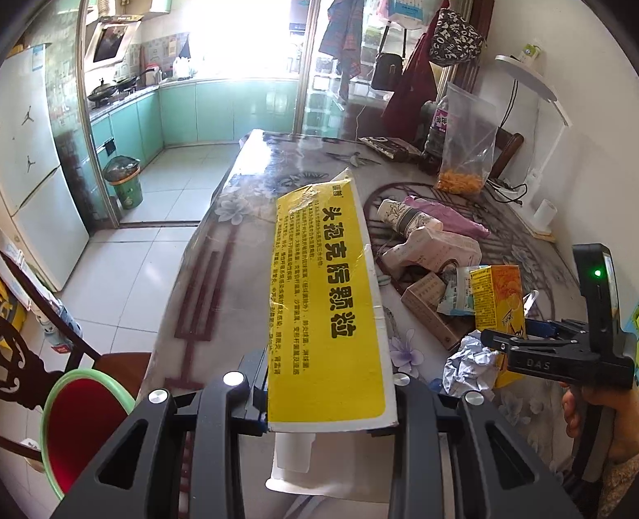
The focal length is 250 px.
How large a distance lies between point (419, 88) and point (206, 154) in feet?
6.697

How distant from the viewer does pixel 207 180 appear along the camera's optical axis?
70.38 inches

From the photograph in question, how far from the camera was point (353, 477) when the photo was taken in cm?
14.9

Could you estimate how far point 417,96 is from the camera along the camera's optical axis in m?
0.838

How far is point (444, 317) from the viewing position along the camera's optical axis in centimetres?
25.2

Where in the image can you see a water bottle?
(438, 130)

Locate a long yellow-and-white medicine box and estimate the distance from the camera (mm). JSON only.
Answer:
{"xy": [329, 289], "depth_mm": 86}

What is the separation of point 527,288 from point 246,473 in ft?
1.648

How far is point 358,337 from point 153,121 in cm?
280.8

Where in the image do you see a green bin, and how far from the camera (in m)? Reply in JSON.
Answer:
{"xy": [126, 183], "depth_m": 1.326}

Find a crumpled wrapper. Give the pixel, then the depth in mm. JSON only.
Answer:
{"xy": [469, 363], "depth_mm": 190}

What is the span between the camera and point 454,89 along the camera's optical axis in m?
0.415

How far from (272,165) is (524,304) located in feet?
1.650

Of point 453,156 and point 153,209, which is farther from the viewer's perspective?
point 153,209

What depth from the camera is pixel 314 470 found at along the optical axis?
0.152 metres

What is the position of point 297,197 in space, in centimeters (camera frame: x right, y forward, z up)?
(-1.1, 12.2, 3.1)

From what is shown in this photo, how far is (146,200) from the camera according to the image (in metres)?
1.553

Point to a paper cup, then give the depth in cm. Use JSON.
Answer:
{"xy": [403, 216], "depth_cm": 34.3}

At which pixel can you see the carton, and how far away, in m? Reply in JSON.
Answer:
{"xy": [497, 298], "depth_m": 0.207}

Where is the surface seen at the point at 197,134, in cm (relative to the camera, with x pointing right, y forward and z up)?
(-127.6, 220.4, 133.5)

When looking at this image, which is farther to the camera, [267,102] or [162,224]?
[267,102]

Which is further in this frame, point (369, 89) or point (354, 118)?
point (354, 118)

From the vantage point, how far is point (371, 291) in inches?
3.24
